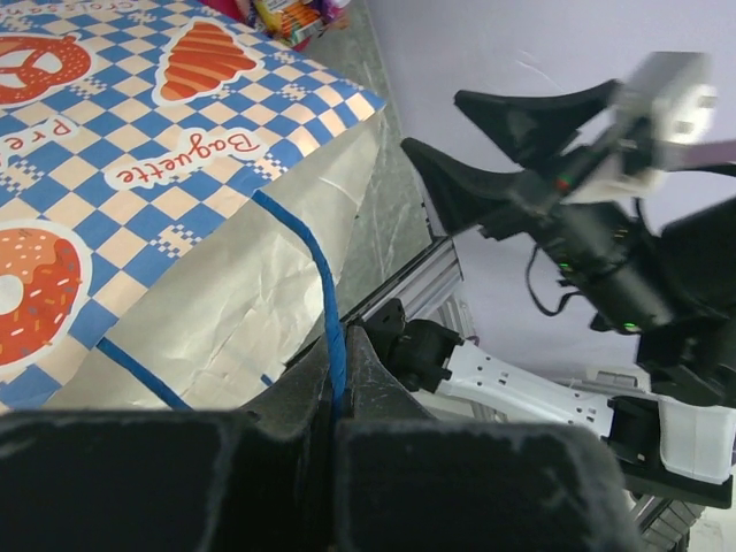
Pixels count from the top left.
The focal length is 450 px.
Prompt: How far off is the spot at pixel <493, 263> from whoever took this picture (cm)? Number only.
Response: 81.5

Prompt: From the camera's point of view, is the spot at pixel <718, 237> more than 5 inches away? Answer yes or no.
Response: Yes.

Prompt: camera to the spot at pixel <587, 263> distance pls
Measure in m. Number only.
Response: 0.281

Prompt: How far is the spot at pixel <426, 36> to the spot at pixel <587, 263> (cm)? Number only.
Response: 53.2

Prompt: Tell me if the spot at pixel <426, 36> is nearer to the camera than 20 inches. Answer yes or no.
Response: No.

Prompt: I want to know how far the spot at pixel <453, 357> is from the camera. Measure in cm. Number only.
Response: 54.5

